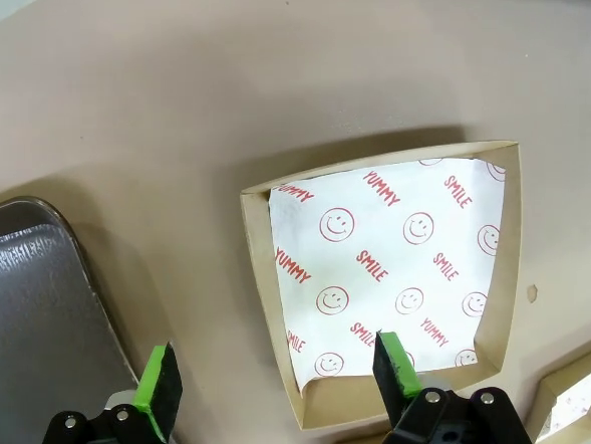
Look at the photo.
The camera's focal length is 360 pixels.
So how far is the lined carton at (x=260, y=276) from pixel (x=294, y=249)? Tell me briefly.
About 1 inch.

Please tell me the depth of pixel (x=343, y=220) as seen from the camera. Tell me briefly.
About 7 inches from the camera.

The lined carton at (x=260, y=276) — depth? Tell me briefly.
About 7 inches.

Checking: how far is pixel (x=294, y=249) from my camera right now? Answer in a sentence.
Pixel (x=294, y=249) sits about 7 inches away.

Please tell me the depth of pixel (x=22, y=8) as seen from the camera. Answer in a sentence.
I'd say 5 inches.

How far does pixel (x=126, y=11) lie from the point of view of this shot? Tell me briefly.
Depth: 6 inches.

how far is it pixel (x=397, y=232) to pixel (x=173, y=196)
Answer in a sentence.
It's about 5 inches.

